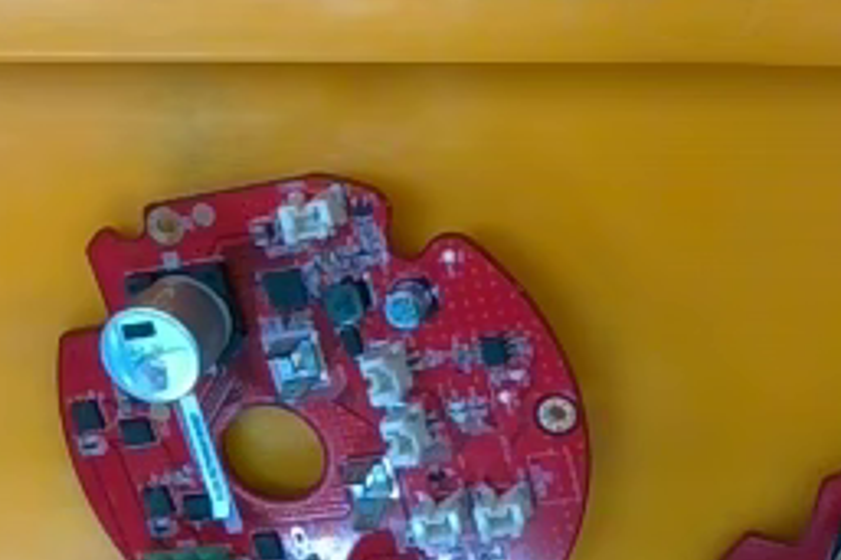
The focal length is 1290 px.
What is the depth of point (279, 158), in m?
0.21
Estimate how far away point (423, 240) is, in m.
0.21
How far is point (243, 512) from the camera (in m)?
0.23
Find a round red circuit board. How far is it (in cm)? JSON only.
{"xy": [459, 450], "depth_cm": 21.6}
